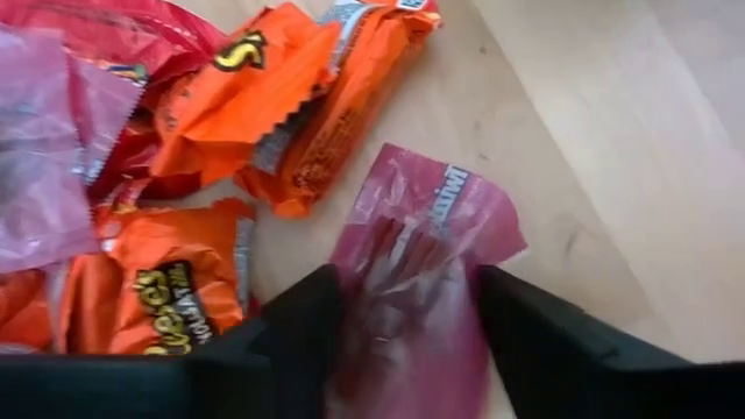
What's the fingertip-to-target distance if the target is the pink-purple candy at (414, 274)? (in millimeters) roughly 11 mm
